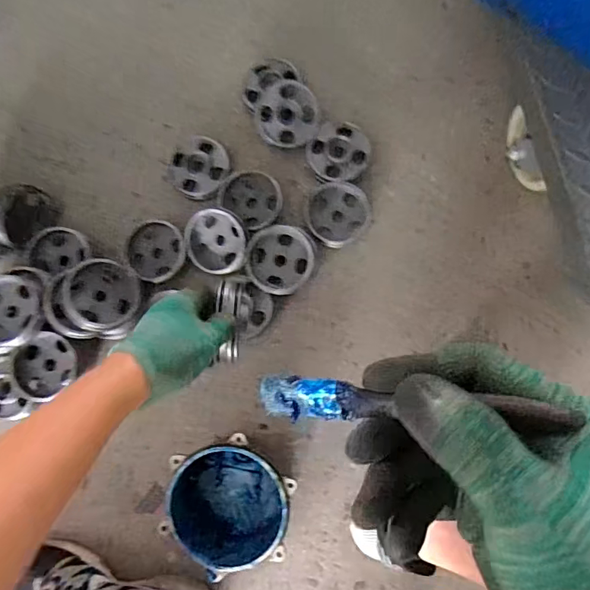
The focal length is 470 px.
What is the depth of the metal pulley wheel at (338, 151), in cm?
66.7
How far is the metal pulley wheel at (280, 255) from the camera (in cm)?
62.7
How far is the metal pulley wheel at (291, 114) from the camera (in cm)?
65.9
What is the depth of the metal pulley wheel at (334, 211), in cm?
64.4
